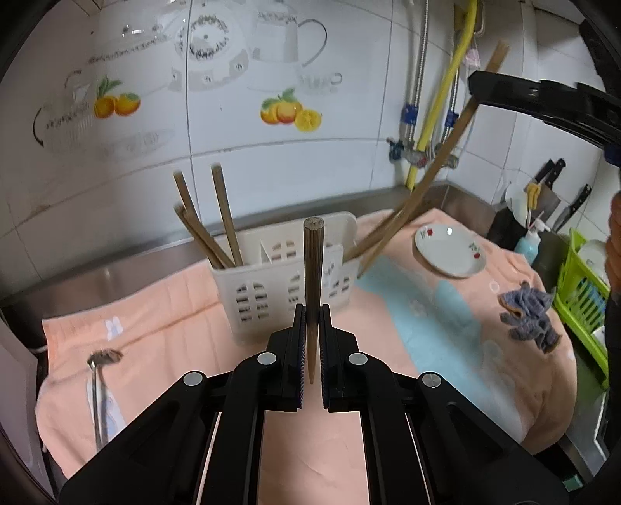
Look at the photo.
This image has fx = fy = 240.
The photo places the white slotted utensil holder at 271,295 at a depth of 27.3cm.
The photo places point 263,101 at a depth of 27.4cm.
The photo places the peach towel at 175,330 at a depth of 30.5cm.
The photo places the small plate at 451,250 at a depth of 50.6cm.
